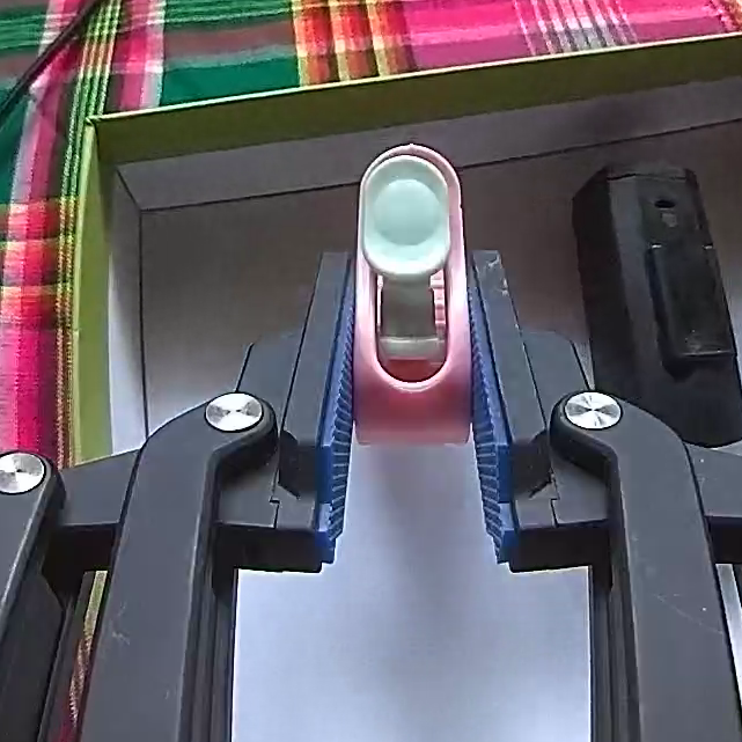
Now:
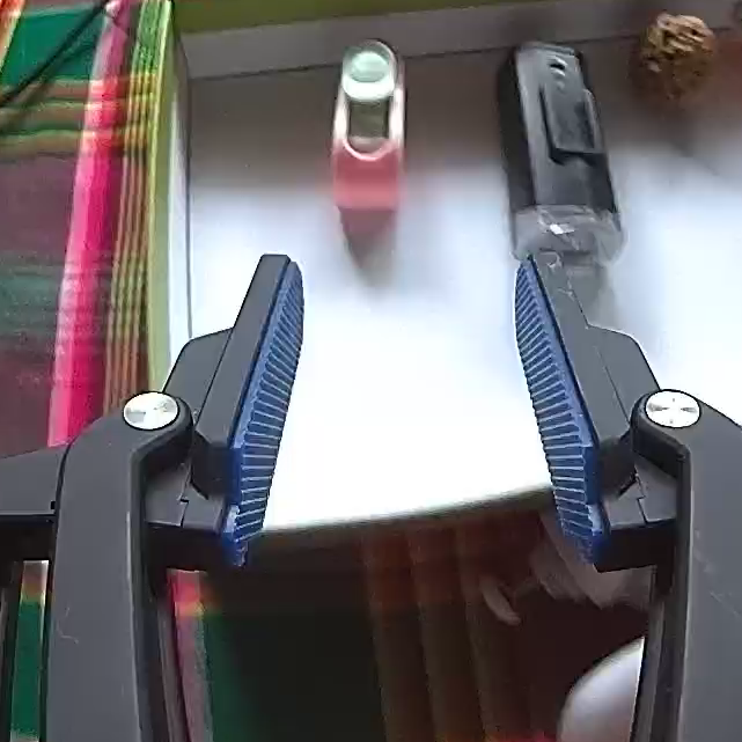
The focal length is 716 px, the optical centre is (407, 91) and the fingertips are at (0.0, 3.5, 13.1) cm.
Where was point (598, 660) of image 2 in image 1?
out of view
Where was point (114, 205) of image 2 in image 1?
[47, 400]
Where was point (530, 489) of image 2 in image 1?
out of view
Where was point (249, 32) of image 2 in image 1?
[219, 156]
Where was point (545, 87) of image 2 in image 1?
[654, 246]
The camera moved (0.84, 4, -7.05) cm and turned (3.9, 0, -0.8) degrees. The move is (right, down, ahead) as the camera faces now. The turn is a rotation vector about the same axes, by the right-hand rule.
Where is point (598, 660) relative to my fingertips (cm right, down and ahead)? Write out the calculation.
Same point in image 1: out of view, so can't triangulate
Depth ≈ 11.6 cm
Right of the camera ≈ 4.2 cm
Down from the camera ≈ 12.5 cm
Offset = (right, down, depth) - fingertips = (4.2, 12.5, 11.6) - (0.0, 3.5, 13.1) = (4.2, 9.0, -1.5) cm
Would closing now pinch that exact spot? no
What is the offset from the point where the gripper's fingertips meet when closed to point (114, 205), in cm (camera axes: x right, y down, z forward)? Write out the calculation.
Same point in image 1: (47, 400)
Lens distortion: too large to triangulate
Depth ≈ 19.2 cm
Right of the camera ≈ -8.4 cm
Down from the camera ≈ 3.3 cm
Offset = (right, down, depth) - fingertips = (-8.4, 3.3, 19.2) - (0.0, 3.5, 13.1) = (-8.4, -0.2, 6.1) cm
Would closing now pinch that exact spot? no
